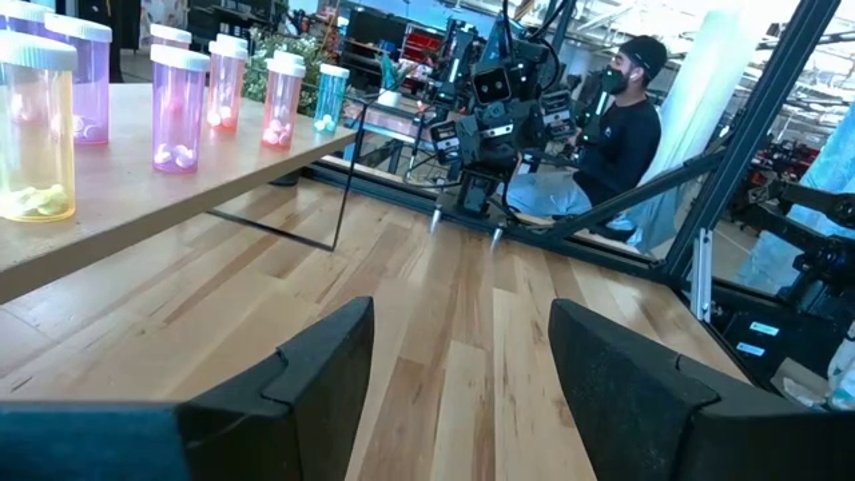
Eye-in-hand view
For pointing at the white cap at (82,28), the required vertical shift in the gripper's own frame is up.
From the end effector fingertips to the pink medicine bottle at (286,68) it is 0.27 m.
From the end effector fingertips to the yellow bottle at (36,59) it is 0.16 m.
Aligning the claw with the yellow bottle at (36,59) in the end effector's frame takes 0.13 m left and 0.06 m up.
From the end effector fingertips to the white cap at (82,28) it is 0.24 m.
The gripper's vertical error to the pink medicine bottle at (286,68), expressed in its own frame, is 0.07 m up.
